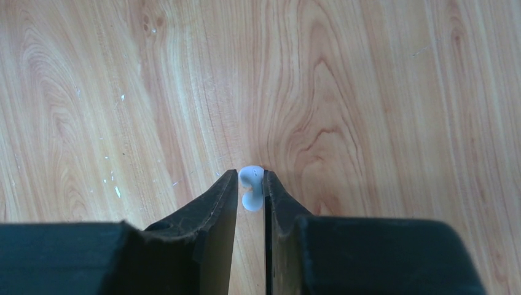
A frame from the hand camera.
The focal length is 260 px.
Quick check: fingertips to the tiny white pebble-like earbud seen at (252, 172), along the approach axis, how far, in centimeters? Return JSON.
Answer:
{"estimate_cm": 1.0}
